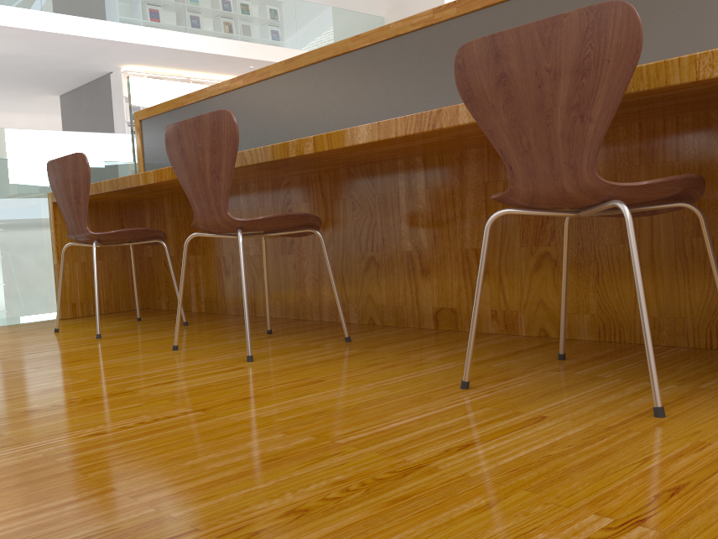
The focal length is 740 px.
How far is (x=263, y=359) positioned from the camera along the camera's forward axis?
2.03 metres

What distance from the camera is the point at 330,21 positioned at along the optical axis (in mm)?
11190

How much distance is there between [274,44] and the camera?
10.5 metres

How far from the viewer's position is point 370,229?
2.59 meters

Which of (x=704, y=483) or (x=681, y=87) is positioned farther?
(x=681, y=87)

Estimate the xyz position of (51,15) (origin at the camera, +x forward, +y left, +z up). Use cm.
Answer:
(828, 342, 283)

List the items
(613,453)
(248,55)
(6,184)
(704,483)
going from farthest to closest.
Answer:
1. (248,55)
2. (6,184)
3. (613,453)
4. (704,483)

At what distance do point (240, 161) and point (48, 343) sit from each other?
3.32 feet

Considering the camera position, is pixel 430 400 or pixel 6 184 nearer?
pixel 430 400

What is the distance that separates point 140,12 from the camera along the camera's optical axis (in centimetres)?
911

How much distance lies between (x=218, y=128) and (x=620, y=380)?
1.22 m

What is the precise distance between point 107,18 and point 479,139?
803 cm

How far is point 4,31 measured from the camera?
8145mm

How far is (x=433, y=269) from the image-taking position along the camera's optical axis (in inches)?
94.1

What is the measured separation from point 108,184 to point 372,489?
242 centimetres

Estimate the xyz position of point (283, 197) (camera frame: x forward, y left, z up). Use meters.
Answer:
(2.94, 0.30, 0.28)

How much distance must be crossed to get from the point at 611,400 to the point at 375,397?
17.6 inches

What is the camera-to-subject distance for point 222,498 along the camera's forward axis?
3.16 feet

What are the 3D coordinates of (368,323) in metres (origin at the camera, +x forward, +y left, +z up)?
(2.64, -0.03, -0.19)

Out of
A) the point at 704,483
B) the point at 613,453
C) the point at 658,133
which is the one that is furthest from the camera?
the point at 658,133

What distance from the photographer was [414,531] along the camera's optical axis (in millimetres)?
820

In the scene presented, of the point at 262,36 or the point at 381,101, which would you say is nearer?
the point at 381,101

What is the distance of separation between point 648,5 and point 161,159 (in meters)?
2.54
